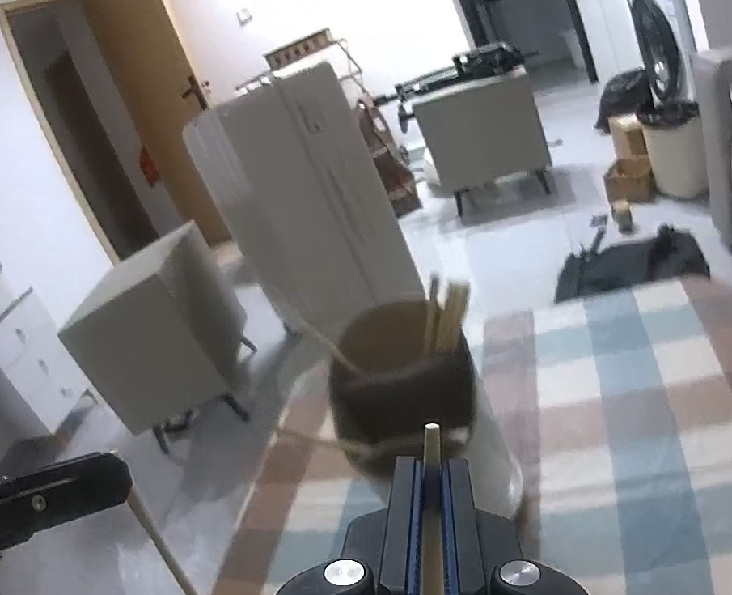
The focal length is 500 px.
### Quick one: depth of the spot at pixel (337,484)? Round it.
The spot at pixel (337,484) is at a depth of 0.5 m.

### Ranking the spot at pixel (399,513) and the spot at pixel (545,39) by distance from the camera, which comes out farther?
Seen from the camera, of the spot at pixel (399,513) and the spot at pixel (545,39) the further one is the spot at pixel (545,39).

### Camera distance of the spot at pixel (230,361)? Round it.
Relative to the camera, the spot at pixel (230,361) sits at a depth of 1.3 m.

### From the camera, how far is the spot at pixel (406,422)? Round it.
The distance between the camera and the spot at pixel (406,422) comes out to 0.4 m.

